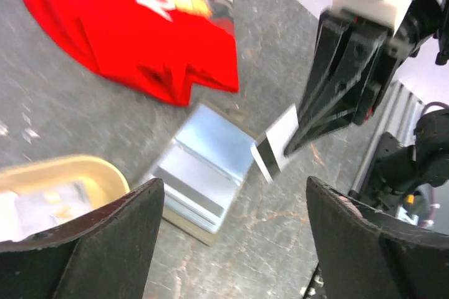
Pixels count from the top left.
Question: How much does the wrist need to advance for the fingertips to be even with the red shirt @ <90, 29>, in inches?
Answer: Along the gripper's pointing direction, the red shirt @ <90, 29> lies ahead of the fingertips by 8.5 inches.

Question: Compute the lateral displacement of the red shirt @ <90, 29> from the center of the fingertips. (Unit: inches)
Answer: The lateral offset of the red shirt @ <90, 29> from the gripper fingertips is 6.3 inches to the left.

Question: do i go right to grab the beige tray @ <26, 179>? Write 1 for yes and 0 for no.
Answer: 0

